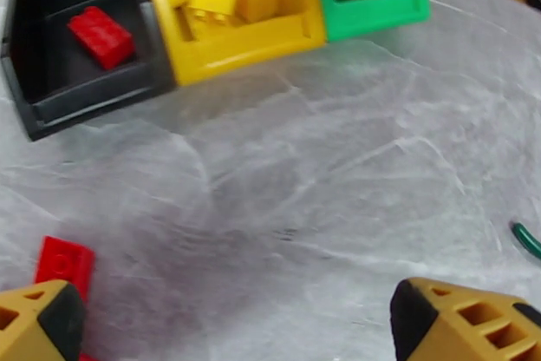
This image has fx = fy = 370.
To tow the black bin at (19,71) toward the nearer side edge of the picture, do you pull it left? Yes
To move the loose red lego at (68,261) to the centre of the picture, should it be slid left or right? Right
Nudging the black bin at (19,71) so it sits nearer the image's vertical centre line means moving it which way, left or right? Right
